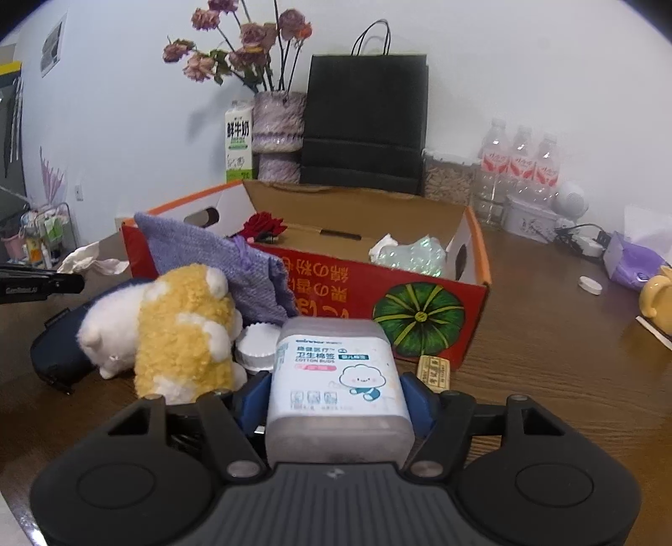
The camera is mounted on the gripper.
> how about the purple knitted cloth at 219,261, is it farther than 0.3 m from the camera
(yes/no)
No.
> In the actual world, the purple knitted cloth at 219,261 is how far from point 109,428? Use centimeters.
Approximately 13.4 cm.
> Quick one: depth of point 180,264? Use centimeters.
Estimated at 20.2 cm.
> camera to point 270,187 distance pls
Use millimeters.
It's roughly 429 mm from the lens.
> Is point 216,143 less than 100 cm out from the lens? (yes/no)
Yes.
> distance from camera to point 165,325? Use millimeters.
That's 135 mm.
